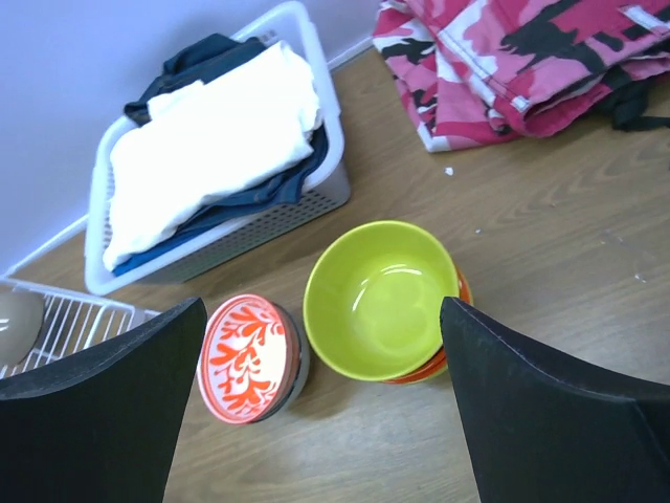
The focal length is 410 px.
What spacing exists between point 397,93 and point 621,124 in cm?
23.7

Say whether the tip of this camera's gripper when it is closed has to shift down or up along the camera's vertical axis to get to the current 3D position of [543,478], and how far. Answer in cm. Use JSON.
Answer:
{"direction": "down", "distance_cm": 2.2}

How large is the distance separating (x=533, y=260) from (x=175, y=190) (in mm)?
345

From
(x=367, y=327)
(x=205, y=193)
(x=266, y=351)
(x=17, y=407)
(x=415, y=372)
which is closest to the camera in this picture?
(x=17, y=407)

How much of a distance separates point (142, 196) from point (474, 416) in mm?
433

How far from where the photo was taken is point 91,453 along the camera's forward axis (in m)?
0.081

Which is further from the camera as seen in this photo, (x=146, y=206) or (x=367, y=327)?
(x=146, y=206)

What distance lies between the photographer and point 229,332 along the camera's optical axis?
41.5 centimetres

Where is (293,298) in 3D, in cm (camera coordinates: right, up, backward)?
(-4.9, -4.9, -45.8)

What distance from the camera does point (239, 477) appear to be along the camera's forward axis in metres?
0.414

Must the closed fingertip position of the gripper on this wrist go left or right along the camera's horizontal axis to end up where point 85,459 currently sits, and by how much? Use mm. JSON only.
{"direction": "left", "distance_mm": 43}

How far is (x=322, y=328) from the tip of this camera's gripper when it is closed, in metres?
0.158

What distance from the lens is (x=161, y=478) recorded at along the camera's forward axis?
113 mm

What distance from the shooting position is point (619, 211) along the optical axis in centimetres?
33.4

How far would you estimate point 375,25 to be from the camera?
53.6cm

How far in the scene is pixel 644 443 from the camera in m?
0.052

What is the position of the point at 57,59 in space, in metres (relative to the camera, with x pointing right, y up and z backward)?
(-0.338, 0.234, -0.488)

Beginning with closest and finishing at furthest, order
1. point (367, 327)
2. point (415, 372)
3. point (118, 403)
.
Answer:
point (118, 403) < point (415, 372) < point (367, 327)

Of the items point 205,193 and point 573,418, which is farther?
point 205,193

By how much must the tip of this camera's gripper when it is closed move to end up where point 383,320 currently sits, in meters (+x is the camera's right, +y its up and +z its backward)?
(0.041, -0.031, -0.168)

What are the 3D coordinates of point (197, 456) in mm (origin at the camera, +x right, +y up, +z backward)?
(-154, -222, -446)

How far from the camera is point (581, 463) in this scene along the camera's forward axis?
0.208 ft

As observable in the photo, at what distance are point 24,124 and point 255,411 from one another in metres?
0.510

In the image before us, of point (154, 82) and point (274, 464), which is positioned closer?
point (274, 464)

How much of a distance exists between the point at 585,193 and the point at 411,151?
0.176 metres

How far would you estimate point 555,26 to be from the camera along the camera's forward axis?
36.3 cm

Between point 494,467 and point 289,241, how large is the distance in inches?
15.97
